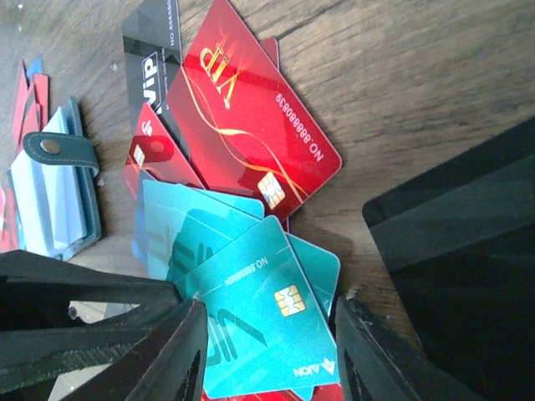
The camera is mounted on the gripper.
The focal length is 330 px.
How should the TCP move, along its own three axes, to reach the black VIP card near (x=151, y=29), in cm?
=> left 5.9 centimeters, up 8.0 centimeters, forward 10.7 centimeters
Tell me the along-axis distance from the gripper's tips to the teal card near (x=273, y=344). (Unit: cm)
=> 1.0 centimeters
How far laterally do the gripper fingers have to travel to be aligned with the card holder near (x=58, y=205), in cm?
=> left 15.7 centimeters
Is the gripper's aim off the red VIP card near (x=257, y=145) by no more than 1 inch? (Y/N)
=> N
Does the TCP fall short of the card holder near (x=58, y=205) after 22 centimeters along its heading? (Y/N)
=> N
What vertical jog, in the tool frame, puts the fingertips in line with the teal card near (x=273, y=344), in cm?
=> down 2.2 centimeters
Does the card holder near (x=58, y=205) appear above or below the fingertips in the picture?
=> above
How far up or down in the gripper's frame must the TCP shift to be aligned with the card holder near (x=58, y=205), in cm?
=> down 3.3 centimeters
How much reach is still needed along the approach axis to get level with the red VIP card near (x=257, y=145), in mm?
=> 41 millimeters
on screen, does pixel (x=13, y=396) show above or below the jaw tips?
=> below
